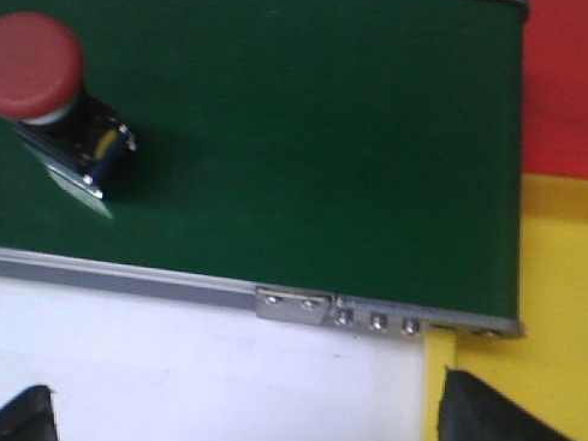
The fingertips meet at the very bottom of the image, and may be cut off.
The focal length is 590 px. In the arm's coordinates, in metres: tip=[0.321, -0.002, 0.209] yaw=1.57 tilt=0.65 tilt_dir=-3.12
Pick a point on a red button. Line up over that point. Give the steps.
Red button: at (25, 59)
Where the gripper would land: (264, 435)
Error right in the picture: about -0.074 m
Error up in the picture: about 0.118 m
Picture right, in the arm's axes = (cos(yaw), sin(yaw)) = (cos(1.57), sin(1.57)) = (0.001, 1.000)
Picture up, in the arm's axes = (-sin(yaw), cos(yaw)) = (-1.000, 0.001)
Move = error right * picture right + error up * picture up = -0.074 * (0.001, 1.000) + 0.118 * (-1.000, 0.001) = (-0.118, -0.074) m
Target = tip + move = (0.321, -0.002) + (-0.118, -0.074) = (0.203, -0.076) m
Distance to move = sqrt((-0.118)^2 + (-0.074)^2) = 0.139 m
Already lined up (within 0.02 m)? 0.139 >= 0.02, so no
